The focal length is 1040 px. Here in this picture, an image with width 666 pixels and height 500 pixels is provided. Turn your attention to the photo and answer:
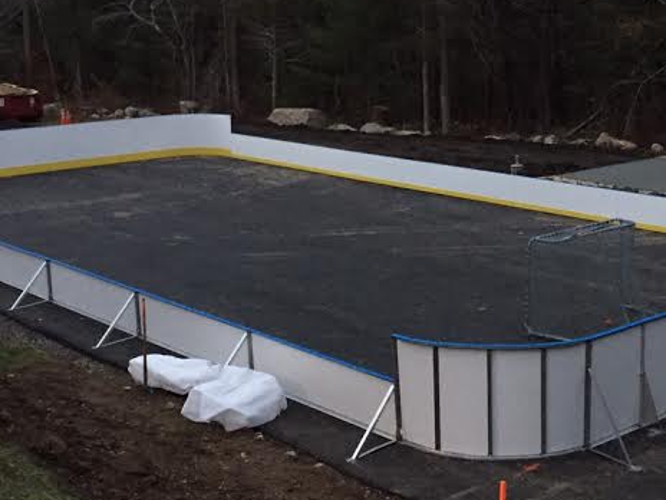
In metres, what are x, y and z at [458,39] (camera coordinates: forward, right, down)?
(37.91, 4.65, -7.80)

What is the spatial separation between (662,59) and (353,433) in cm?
2656

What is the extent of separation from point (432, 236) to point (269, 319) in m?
5.83

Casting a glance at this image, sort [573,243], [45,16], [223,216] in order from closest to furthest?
[573,243] → [223,216] → [45,16]

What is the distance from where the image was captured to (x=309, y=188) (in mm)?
25165

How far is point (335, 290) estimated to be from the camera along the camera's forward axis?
1604cm

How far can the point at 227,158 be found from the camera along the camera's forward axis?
99.6 ft

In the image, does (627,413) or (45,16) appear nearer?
(627,413)

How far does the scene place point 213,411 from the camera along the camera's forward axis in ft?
36.9

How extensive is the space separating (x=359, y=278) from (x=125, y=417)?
6.01 meters

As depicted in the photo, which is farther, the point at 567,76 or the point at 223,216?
the point at 567,76

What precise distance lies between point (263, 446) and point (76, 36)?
1882 inches

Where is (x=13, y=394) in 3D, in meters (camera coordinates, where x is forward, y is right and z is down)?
(11.98, -3.57, 1.60)

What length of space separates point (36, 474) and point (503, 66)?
32326 millimetres

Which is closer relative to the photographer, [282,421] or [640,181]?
[282,421]

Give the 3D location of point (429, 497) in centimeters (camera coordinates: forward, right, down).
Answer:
(944, 87, 221)

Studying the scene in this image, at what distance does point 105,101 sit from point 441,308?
35.7 meters

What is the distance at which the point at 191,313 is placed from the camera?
12.7 metres

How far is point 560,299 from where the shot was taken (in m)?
14.4

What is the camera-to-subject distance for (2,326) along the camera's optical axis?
1496 centimetres

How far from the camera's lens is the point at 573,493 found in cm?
944

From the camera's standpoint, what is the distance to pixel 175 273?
17344 mm

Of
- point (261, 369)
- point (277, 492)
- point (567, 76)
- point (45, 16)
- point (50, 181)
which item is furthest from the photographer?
point (45, 16)
